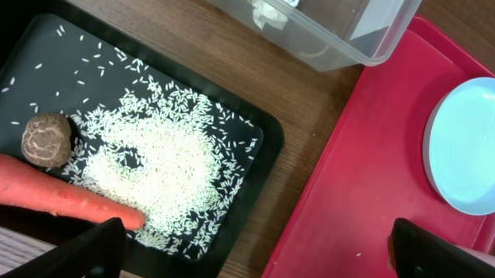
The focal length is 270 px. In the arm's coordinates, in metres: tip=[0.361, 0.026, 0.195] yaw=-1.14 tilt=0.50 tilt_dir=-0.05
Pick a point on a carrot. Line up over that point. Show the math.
Carrot: pixel (25, 189)
Going straight down, the gripper lands at: (212, 164)
Gap right in the picture ≈ -0.157 m
Gap up in the picture ≈ -0.015 m
Picture right, in the arm's axes = (cos(yaw), sin(yaw)) = (cos(-1.14), sin(-1.14)) = (0.418, -0.909)
Picture up, in the arm's axes = (-sin(yaw), cos(yaw)) = (0.909, 0.418)
Move = gap right × picture right + gap up × picture up = -0.157 × (0.418, -0.909) + (-0.015) × (0.909, 0.418) = (-0.079, 0.136) m
Target = tip + move = (0.361, 0.026) + (-0.079, 0.136) = (0.282, 0.162) m
Length of the move = √((-0.079)² + 0.136²) = 0.157 m
Already lined up (within 0.02 m)? 0.157 ≥ 0.02, so no
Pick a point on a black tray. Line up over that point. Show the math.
Black tray: pixel (174, 270)
Going straight down, the gripper lands at: (212, 164)
Gap right in the picture ≈ -0.039 m
Gap up in the picture ≈ -0.110 m
Picture right, in the arm's axes = (cos(yaw), sin(yaw)) = (cos(-1.14), sin(-1.14)) = (0.418, -0.909)
Picture up, in the arm's axes = (-sin(yaw), cos(yaw)) = (0.909, 0.418)
Move = gap right × picture right + gap up × picture up = -0.039 × (0.418, -0.909) + (-0.110) × (0.909, 0.418) = (-0.116, -0.011) m
Target = tip + move = (0.361, 0.026) + (-0.116, -0.011) = (0.245, 0.015) m
Length of the move = √((-0.116)² + (-0.011)²) = 0.117 m
Already lined up (within 0.02 m)? 0.117 ≥ 0.02, so no
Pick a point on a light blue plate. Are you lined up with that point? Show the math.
Light blue plate: pixel (476, 142)
Going straight down, the gripper lands at: (212, 164)
Gap right in the picture ≈ 0.367 m
Gap up in the picture ≈ 0.022 m
Picture right, in the arm's axes = (cos(yaw), sin(yaw)) = (cos(-1.14), sin(-1.14)) = (0.418, -0.909)
Picture up, in the arm's axes = (-sin(yaw), cos(yaw)) = (0.909, 0.418)
Move = gap right × picture right + gap up × picture up = 0.367 × (0.418, -0.909) + 0.022 × (0.909, 0.418) = (0.173, -0.324) m
Target = tip + move = (0.361, 0.026) + (0.173, -0.324) = (0.534, -0.298) m
Length of the move = √(0.173² + (-0.324)²) = 0.367 m
Lined up (within 0.02 m)? 0.367 ≥ 0.02, so no
